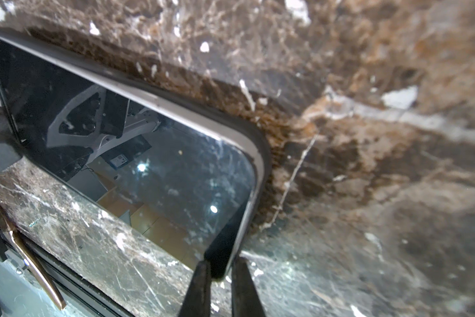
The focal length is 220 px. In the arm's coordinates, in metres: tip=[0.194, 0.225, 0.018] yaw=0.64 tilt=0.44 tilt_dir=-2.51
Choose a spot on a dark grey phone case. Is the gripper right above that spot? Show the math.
Dark grey phone case: pixel (259, 155)
Where the gripper would land: (222, 262)
Offset right in the image ~ 0.011 m
Offset up in the image ~ 0.052 m
Image right, in the arm's axes = (cos(yaw), sin(yaw)) = (cos(0.64), sin(0.64)) = (0.802, 0.597)
Image up, in the arm's axes = (-sin(yaw), cos(yaw)) = (-0.597, 0.802)
Move = offset right * image right + offset up * image up = 0.011 * (0.802, 0.597) + 0.052 * (-0.597, 0.802) = (-0.022, 0.048) m
Goal = tip + move = (0.194, 0.225) + (-0.022, 0.048) = (0.172, 0.273) m
Length of the move = sqrt((-0.022)**2 + 0.048**2) = 0.053 m
Lined up (within 0.02 m)? 0.053 >= 0.02, so no
